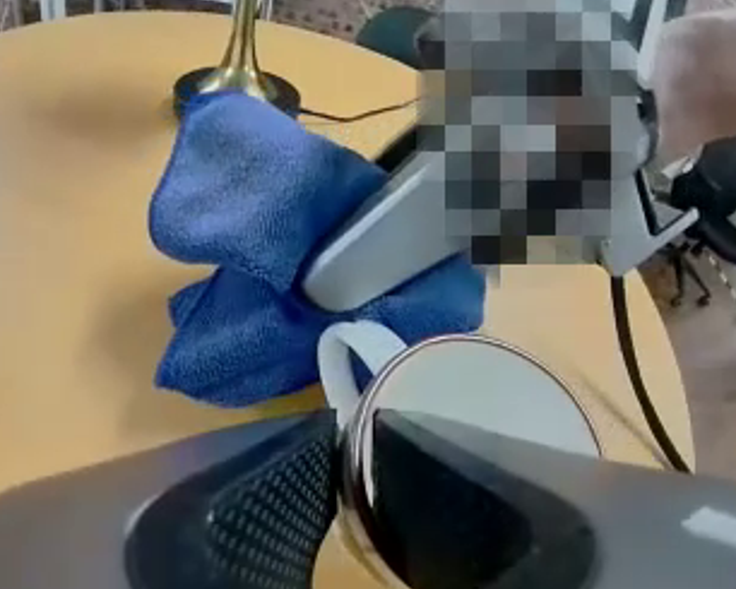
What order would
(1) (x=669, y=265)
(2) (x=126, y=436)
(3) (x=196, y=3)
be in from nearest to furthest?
(2) (x=126, y=436) < (3) (x=196, y=3) < (1) (x=669, y=265)

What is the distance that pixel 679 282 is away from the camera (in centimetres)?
187.9

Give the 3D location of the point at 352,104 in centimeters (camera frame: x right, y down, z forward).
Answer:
(-1.8, -23.4, 40.9)

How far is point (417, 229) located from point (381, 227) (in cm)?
1.2

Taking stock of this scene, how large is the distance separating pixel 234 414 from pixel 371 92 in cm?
44.1

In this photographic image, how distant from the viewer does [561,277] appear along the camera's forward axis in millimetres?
309

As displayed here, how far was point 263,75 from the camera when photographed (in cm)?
31.3

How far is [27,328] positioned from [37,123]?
0.766 feet

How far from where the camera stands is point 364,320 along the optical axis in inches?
5.07

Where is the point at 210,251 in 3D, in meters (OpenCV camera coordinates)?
(-0.052, -0.014, 0.114)

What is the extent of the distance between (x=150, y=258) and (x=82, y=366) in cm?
7.7

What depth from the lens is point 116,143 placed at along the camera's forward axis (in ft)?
0.829

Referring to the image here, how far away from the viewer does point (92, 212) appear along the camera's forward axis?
8.10 inches

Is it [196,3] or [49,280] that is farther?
[196,3]

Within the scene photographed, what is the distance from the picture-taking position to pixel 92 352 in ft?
0.521

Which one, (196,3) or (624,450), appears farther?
(196,3)

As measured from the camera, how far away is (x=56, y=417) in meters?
0.136

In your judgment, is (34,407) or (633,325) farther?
(633,325)

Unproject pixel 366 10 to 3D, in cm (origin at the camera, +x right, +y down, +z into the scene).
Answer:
(1.0, -155.2, 163.0)

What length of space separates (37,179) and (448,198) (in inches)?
11.76

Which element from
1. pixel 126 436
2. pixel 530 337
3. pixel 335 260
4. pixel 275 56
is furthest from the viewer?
pixel 275 56

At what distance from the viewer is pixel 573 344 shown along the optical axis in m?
0.260

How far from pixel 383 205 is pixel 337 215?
0.023 meters
